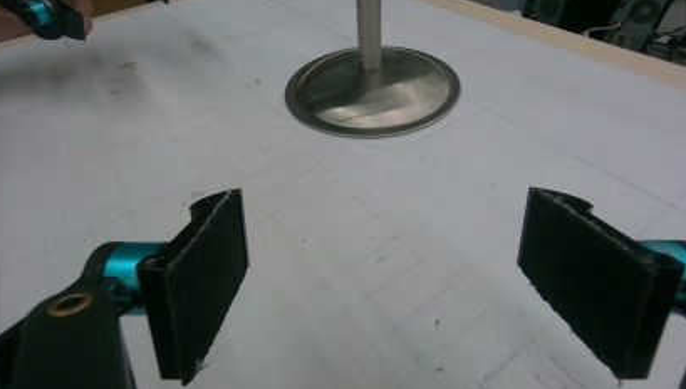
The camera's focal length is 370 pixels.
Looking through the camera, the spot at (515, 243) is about 0.192 m away.
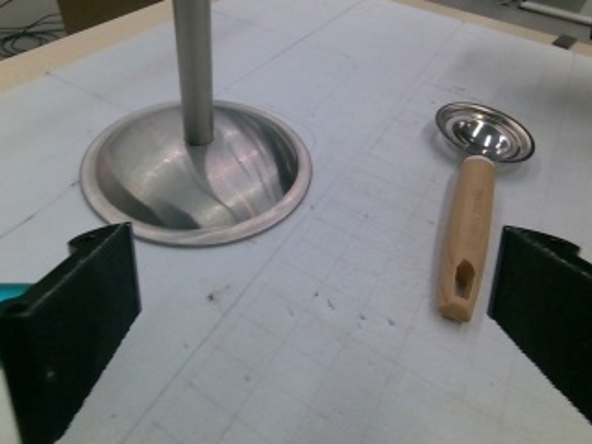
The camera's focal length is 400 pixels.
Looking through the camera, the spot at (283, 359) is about 0.183 m away.
